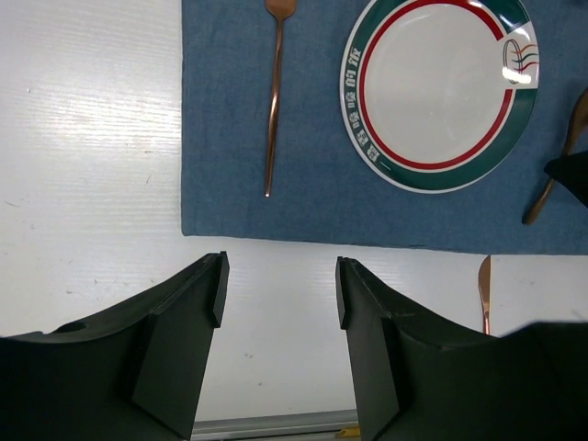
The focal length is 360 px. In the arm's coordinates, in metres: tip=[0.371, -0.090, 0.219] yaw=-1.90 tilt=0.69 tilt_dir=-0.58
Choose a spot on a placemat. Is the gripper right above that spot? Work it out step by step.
Placemat: pixel (327, 199)
Going straight down, the gripper lands at: (245, 195)
Error right in the picture: about 0.079 m
Error up in the picture: about -0.006 m
Picture right, in the arm's axes = (cos(yaw), sin(yaw)) = (cos(-1.90), sin(-1.90)) = (-0.323, -0.946)
Picture up, in the arm's axes = (-sin(yaw), cos(yaw)) = (0.946, -0.323)
Move = error right * picture right + error up * picture up = 0.079 * (-0.323, -0.946) + (-0.006) * (0.946, -0.323) = (-0.031, -0.073) m
New position = tip + move = (0.371, -0.090) + (-0.031, -0.073) = (0.340, -0.163) m
Length of the move = sqrt((-0.031)^2 + (-0.073)^2) = 0.079 m
Lined up (within 0.02 m)? 0.079 >= 0.02, so no
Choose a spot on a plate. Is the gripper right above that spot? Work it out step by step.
Plate: pixel (439, 73)
Going straight down, the gripper lands at: (245, 195)
Error right in the picture: about 0.185 m
Error up in the picture: about 0.115 m
Picture right, in the arm's axes = (cos(yaw), sin(yaw)) = (cos(-1.90), sin(-1.90)) = (-0.323, -0.946)
Picture up, in the arm's axes = (-sin(yaw), cos(yaw)) = (0.946, -0.323)
Move = error right * picture right + error up * picture up = 0.185 * (-0.323, -0.946) + 0.115 * (0.946, -0.323) = (0.049, -0.212) m
New position = tip + move = (0.371, -0.090) + (0.049, -0.212) = (0.420, -0.302) m
Length of the move = sqrt(0.049^2 + (-0.212)^2) = 0.218 m
Lined up (within 0.02 m)? 0.218 >= 0.02, so no
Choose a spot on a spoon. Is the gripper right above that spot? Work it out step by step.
Spoon: pixel (579, 121)
Going straight down, the gripper lands at: (245, 195)
Error right in the picture: about 0.348 m
Error up in the picture: about 0.074 m
Picture right, in the arm's axes = (cos(yaw), sin(yaw)) = (cos(-1.90), sin(-1.90)) = (-0.323, -0.946)
Picture up, in the arm's axes = (-sin(yaw), cos(yaw)) = (0.946, -0.323)
Move = error right * picture right + error up * picture up = 0.348 * (-0.323, -0.946) + 0.074 * (0.946, -0.323) = (-0.042, -0.353) m
New position = tip + move = (0.371, -0.090) + (-0.042, -0.353) = (0.329, -0.443) m
Length of the move = sqrt((-0.042)^2 + (-0.353)^2) = 0.355 m
Lined up (within 0.02 m)? 0.355 >= 0.02, so no
